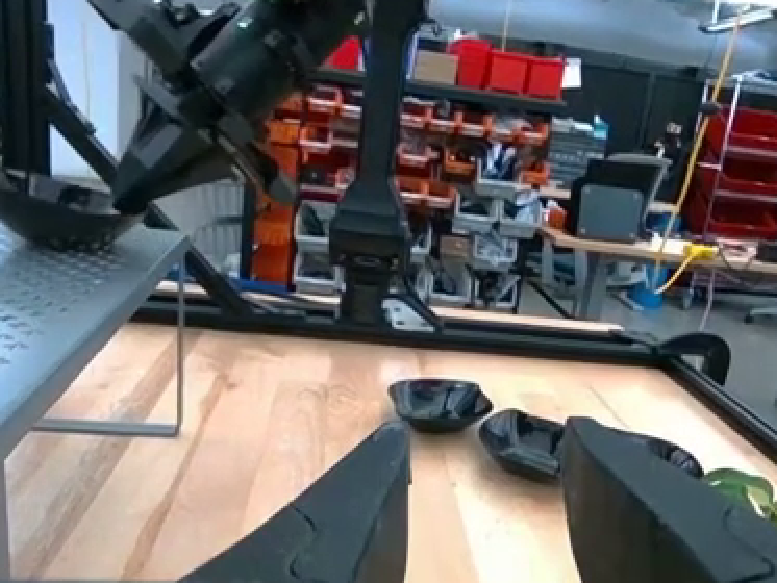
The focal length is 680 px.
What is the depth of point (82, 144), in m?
0.680
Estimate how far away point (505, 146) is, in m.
2.272
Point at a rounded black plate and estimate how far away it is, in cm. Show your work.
Pixel: (442, 407)
Edge pixels: (396, 406), (490, 406)
Size in the image = 490 − 396 = 94 px
Actual size ≈ 8.1 cm
Depth = focal length × actual size ÷ size in the image = 680 × 8.1 ÷ 94 = 58.6 cm
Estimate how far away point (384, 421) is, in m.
0.582
